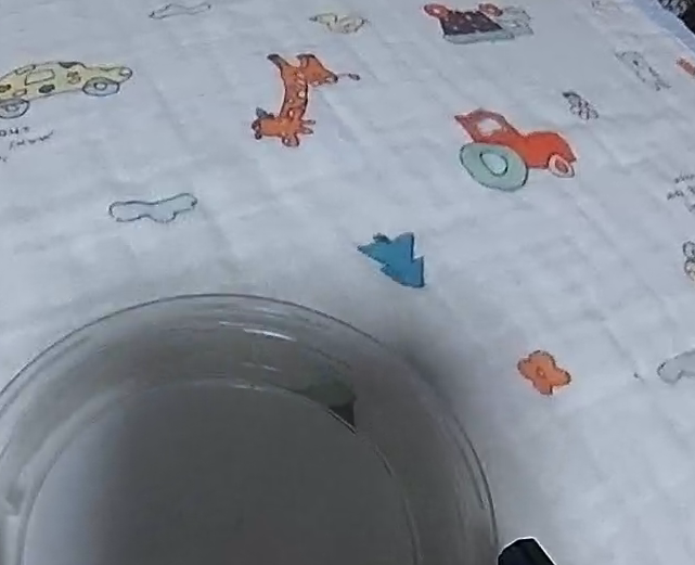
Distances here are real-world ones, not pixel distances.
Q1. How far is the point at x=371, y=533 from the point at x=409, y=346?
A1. That's roughly 45 mm.

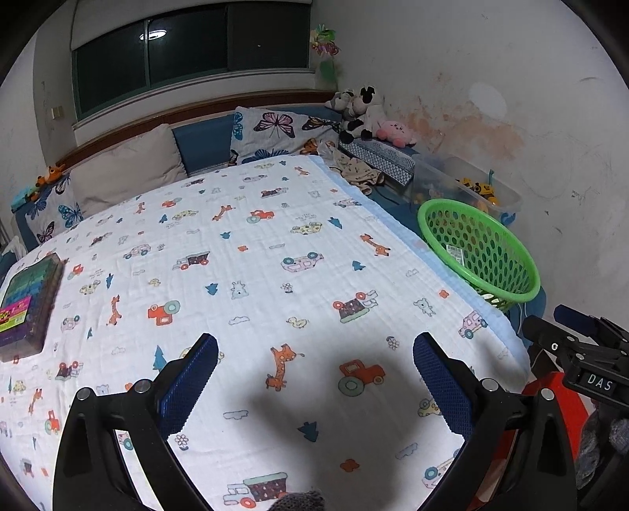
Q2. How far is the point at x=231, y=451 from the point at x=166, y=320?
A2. That's roughly 160 mm.

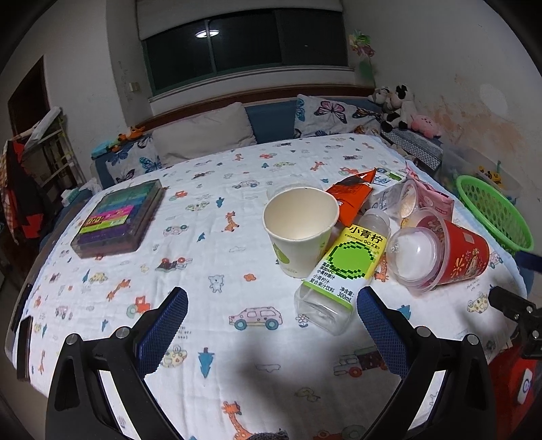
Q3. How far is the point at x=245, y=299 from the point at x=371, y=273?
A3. That's roughly 136 mm.

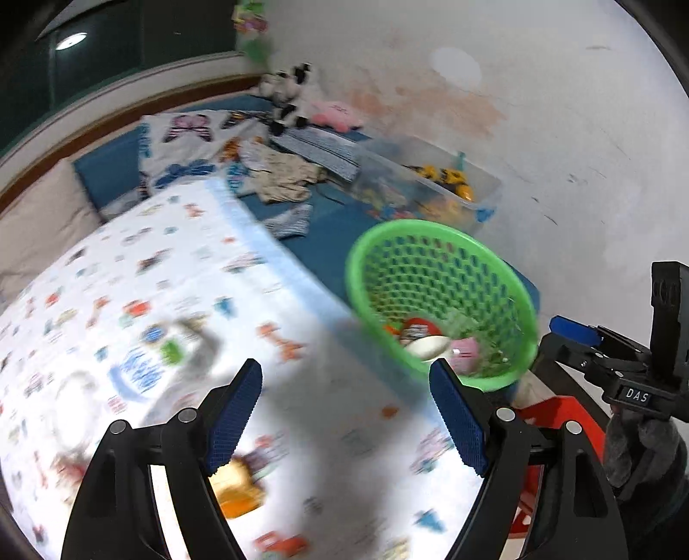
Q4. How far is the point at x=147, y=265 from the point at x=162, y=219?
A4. That's roughly 107 mm.

